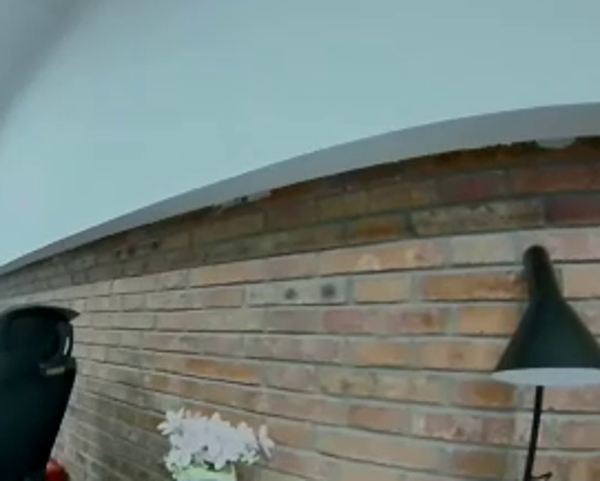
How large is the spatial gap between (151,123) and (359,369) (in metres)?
0.826

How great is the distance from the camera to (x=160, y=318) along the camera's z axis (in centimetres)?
87.2

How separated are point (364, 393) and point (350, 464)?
0.141 meters

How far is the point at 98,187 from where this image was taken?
945 mm

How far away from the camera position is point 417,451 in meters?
0.538

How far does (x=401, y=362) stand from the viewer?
0.601m

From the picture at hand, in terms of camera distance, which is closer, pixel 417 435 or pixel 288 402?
pixel 417 435

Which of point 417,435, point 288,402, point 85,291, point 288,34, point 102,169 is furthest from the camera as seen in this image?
point 85,291

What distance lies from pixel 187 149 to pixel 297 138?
29.6 cm

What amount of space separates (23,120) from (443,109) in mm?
2228

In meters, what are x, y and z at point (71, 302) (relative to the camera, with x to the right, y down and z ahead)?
(-0.903, 0.222, 1.113)

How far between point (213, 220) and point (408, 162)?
1.586 ft

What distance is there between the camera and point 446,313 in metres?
0.597

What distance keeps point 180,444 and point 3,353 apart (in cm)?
46.1

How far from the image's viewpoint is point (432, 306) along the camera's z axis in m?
0.610

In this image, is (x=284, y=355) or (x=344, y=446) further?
(x=284, y=355)

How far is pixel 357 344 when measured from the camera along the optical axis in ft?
2.106

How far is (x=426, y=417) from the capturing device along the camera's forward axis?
552 millimetres

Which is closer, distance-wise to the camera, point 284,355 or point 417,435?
point 417,435

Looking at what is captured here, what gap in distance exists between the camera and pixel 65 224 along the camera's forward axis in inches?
39.78

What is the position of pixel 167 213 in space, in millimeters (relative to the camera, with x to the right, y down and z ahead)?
(-354, -83, 873)

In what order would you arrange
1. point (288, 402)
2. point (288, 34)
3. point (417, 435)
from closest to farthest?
point (417, 435) → point (288, 402) → point (288, 34)

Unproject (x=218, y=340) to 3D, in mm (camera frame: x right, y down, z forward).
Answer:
(-192, 241, 773)
